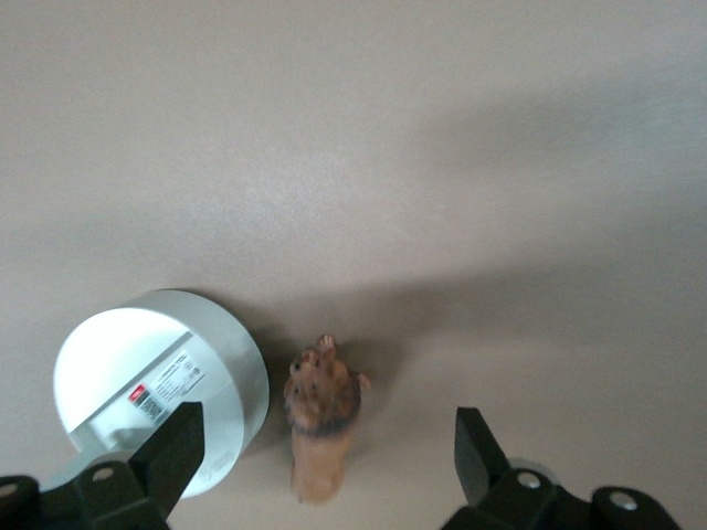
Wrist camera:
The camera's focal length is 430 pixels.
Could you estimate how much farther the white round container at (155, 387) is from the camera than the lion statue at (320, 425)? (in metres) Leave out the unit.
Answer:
0.066
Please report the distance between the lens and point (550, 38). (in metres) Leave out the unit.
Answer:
0.195
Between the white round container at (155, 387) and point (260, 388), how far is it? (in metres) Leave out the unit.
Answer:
0.060
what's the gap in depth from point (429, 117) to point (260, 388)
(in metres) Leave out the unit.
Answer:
0.035
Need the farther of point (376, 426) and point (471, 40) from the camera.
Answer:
point (376, 426)
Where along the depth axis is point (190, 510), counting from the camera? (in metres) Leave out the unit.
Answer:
0.294
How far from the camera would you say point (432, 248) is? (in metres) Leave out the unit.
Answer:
0.225
